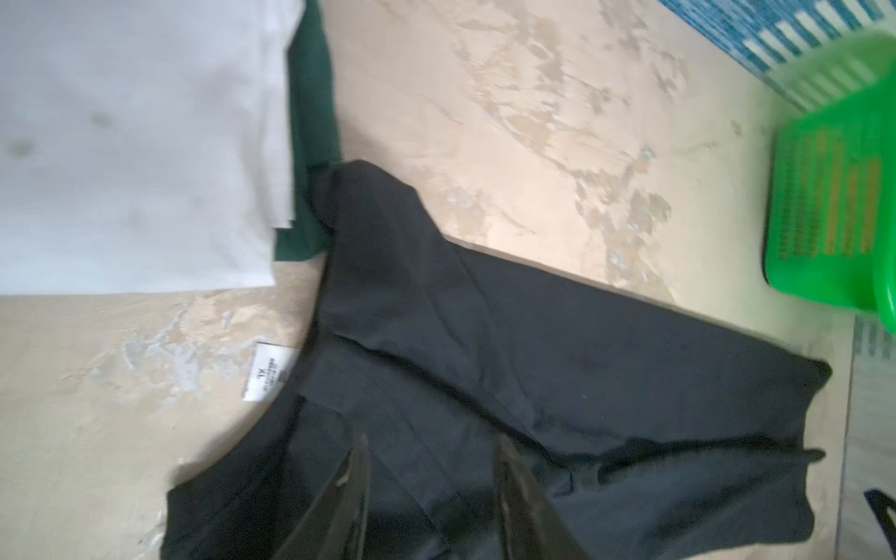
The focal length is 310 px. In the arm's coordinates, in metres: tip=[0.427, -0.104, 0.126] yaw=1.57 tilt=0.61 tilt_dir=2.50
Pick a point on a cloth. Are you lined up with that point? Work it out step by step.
Cloth: at (648, 409)
Spot straight below the gripper: (362, 361)
Error right in the image ≈ 0.274 m
Error up in the image ≈ -0.074 m
Image right, in the arm's axes = (cos(yaw), sin(yaw)) = (cos(1.57), sin(1.57)) = (0.001, 1.000)
Image up, in the arm's axes = (-sin(yaw), cos(yaw)) = (-1.000, 0.001)
Move = error right · image right + error up · image up = 0.274 · (0.001, 1.000) + (-0.074) · (-1.000, 0.001) = (0.074, 0.274) m
New position = tip + move = (0.427, -0.104) + (0.074, 0.274) = (0.501, 0.170) m
Length of the move = √(0.074² + 0.274²) = 0.284 m
Lined up (within 0.02 m)? 0.284 ≥ 0.02, so no
